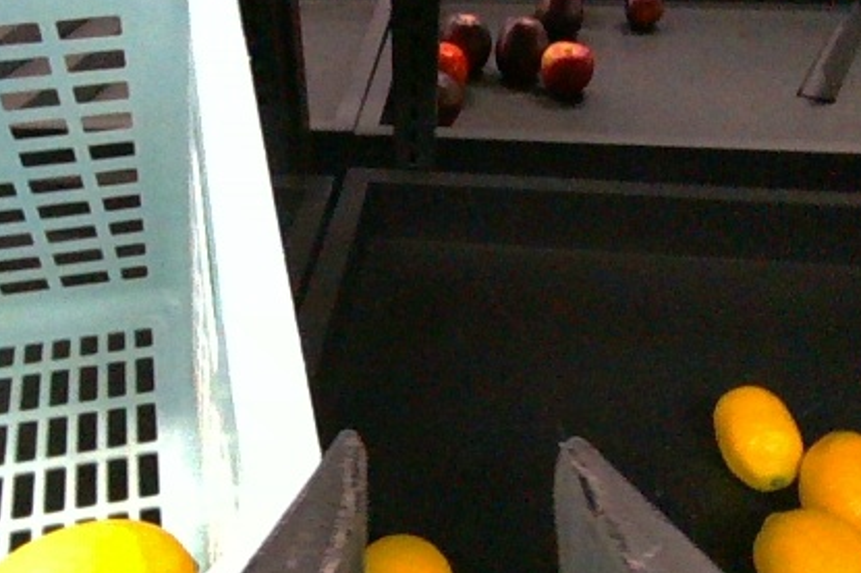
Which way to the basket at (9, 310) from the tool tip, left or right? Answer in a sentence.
To reach the basket at (9, 310), the hand has to go left.

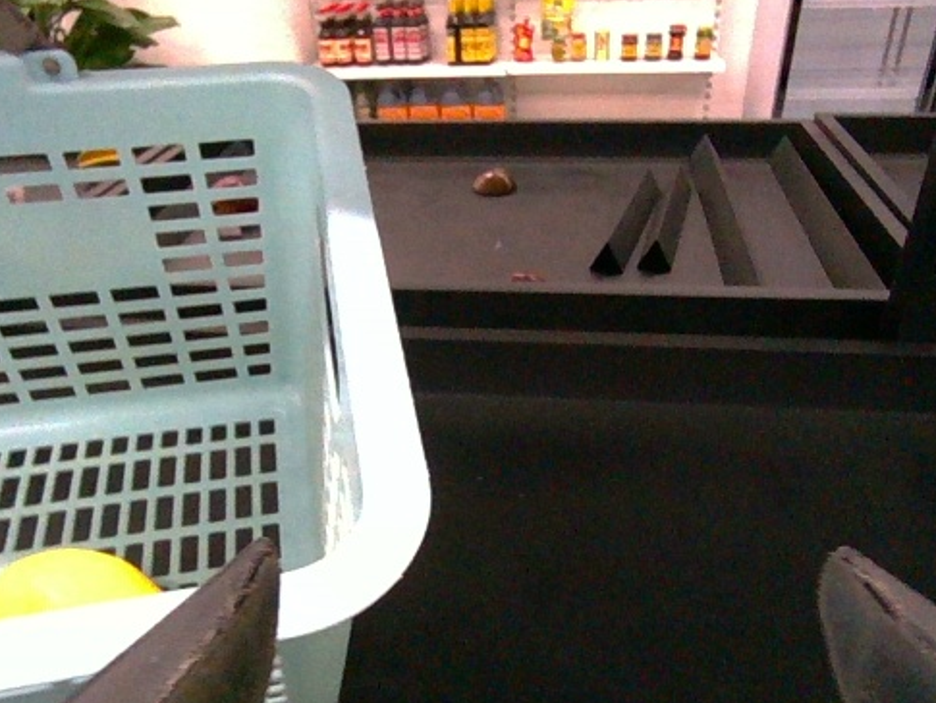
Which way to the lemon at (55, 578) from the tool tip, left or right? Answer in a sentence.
To reach the lemon at (55, 578), the hand has to go left.

